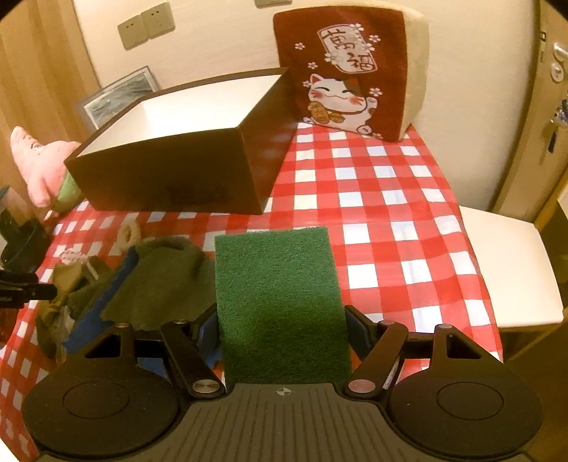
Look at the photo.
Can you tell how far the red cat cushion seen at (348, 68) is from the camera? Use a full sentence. The range from the camera to the red cat cushion seen at (348, 68) is 13.0 inches.
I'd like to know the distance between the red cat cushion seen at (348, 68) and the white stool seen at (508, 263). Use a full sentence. A string stretched from the red cat cushion seen at (348, 68) to the white stool seen at (508, 263) would measure 26.0 inches.
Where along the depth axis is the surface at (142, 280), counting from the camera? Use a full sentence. The camera is separated from the surface at (142, 280) by 8.4 inches.
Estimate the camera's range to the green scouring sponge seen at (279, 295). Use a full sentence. The green scouring sponge seen at (279, 295) is at a depth of 4.9 inches.
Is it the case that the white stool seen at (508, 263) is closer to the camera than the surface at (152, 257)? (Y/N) N.
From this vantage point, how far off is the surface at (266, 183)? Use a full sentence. The z-distance from the camera to the surface at (266, 183) is 12.6 inches.
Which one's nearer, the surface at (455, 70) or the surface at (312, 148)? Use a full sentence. Looking at the surface at (455, 70) and the surface at (312, 148), the camera sits closer to the surface at (312, 148).
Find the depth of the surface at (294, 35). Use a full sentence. The surface at (294, 35) sits 13.0 inches from the camera.
